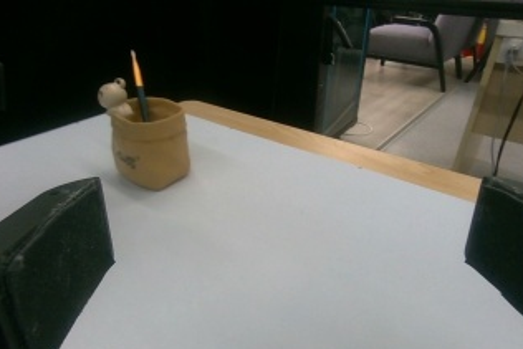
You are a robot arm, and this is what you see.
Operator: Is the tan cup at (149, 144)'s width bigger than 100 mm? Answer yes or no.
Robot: no
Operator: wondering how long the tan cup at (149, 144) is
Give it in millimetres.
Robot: 104
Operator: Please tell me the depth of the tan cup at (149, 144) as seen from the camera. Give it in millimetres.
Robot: 351
